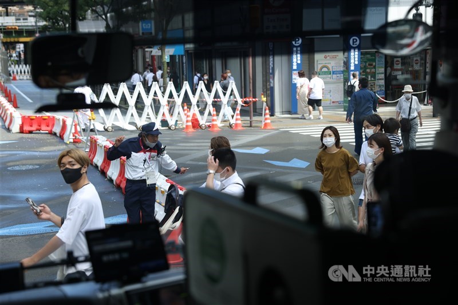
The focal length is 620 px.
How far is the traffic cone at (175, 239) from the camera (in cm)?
323.0
